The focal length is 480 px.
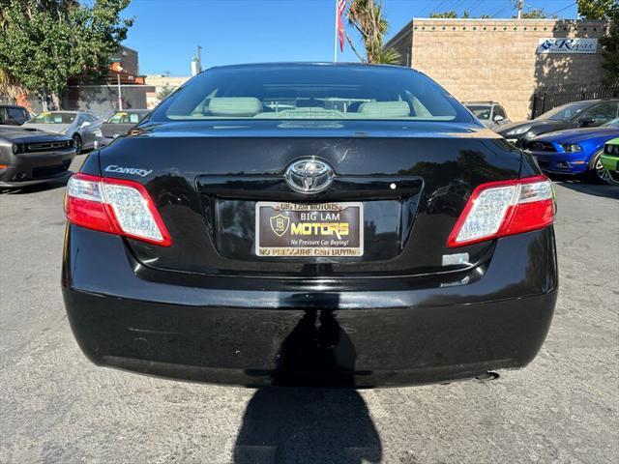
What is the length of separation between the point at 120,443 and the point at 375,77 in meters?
2.42

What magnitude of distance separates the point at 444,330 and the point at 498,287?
0.25 metres

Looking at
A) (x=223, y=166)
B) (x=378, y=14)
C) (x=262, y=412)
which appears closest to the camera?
(x=223, y=166)

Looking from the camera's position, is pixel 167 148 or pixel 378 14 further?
pixel 378 14

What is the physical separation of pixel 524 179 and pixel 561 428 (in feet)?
3.94

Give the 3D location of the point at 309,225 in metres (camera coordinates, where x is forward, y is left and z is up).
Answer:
(1.67, 0.00, 0.02)

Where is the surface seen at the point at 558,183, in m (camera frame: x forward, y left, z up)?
(9.92, -5.17, 1.01)

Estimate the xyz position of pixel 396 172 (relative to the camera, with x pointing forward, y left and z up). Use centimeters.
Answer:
(166, -30, 21)

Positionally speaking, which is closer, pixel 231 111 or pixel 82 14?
pixel 231 111

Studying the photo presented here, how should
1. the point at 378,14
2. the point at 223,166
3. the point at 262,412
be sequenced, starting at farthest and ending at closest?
the point at 378,14 > the point at 262,412 > the point at 223,166

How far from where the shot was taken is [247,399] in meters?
2.38

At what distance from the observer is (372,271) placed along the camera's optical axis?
5.61 ft

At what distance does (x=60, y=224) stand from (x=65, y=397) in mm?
4310

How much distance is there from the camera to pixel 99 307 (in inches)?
68.3

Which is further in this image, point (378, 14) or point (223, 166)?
point (378, 14)

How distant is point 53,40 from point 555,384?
25.4 meters

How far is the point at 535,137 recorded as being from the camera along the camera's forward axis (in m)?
10.2

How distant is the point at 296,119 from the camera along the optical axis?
2115 mm

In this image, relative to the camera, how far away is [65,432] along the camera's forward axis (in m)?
2.12

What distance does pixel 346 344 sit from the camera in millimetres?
1670

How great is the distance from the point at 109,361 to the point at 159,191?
2.24 ft

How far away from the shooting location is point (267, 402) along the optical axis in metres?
2.34

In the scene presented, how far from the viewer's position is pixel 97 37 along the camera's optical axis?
22828 mm
